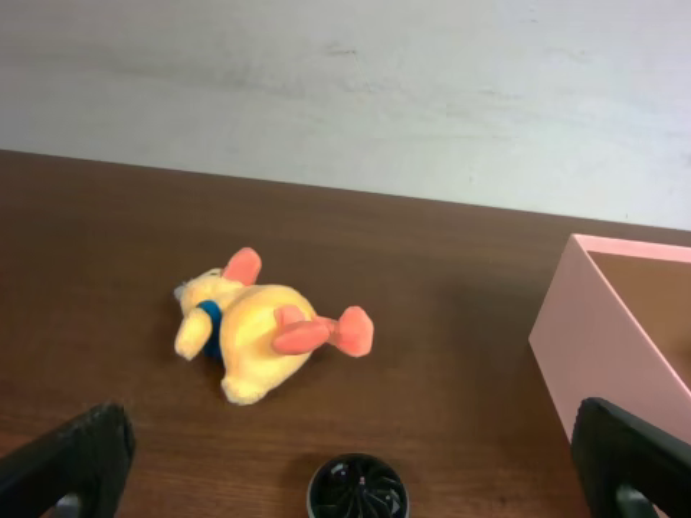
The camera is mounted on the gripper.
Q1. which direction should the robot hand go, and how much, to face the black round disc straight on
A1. 0.1 in to the right and 5.5 in down

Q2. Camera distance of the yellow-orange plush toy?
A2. 11.6 in

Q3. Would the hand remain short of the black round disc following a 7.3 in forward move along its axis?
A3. no

